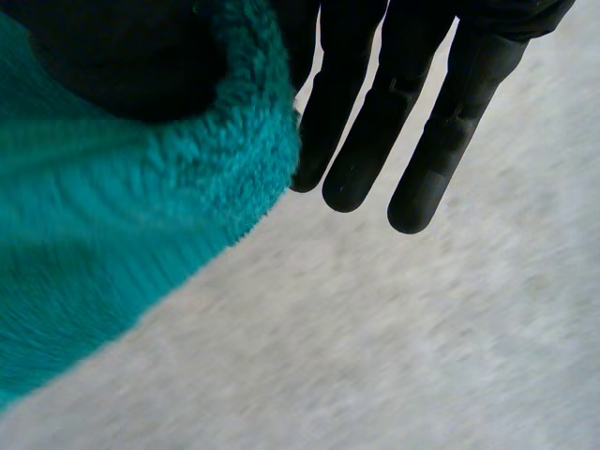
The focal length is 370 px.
Input: Need depth of the surface at (532, 300) from the camera.
Output: 72.3cm
Input: Camera-wise, the surface at (596, 187) or the surface at (114, 385), which is closer?
Output: the surface at (114, 385)
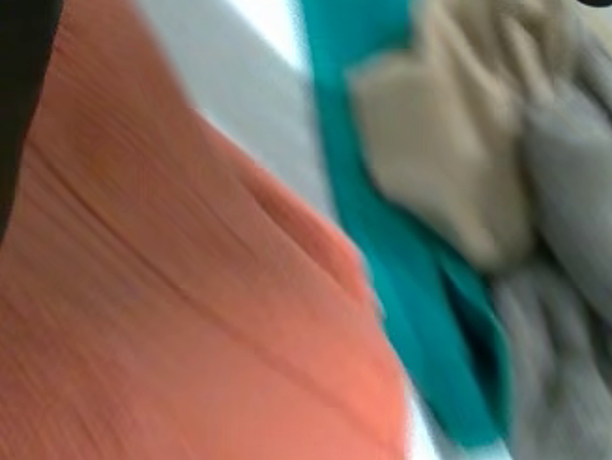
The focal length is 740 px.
Input: Need depth of the surface at (562, 313) from the camera.
Output: 40.0cm
Input: Camera-wise, the surface at (506, 345) or the surface at (437, 445), which is closer?
Output: the surface at (437, 445)
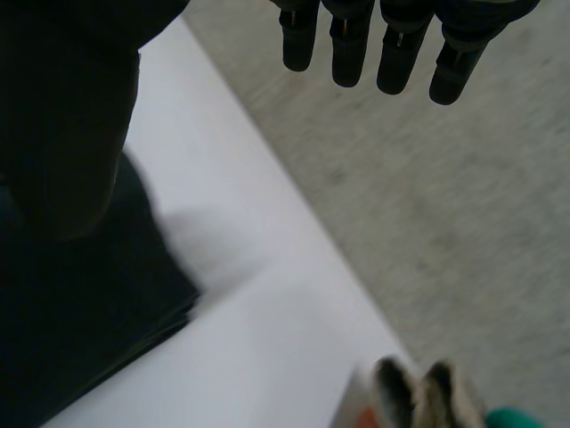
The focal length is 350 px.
Input: Need depth of the surface at (287, 119) from the camera.
Output: 62.5cm
